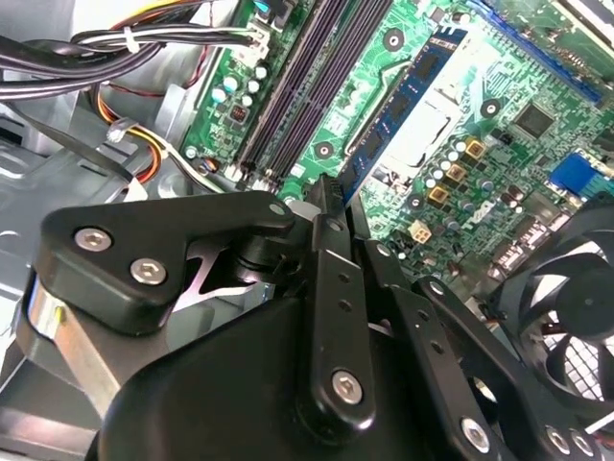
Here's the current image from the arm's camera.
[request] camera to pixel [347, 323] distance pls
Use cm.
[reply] 8.1 cm from the camera.
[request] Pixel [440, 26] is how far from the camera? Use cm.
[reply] The camera is 20.8 cm from pixel [440, 26].
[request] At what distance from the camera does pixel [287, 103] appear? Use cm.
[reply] Roughly 22.3 cm from the viewpoint.
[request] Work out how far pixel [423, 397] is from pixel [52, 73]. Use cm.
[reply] Roughly 17.8 cm in a straight line.
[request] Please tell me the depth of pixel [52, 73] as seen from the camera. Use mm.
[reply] Depth: 153 mm.
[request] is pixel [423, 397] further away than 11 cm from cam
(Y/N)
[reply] N
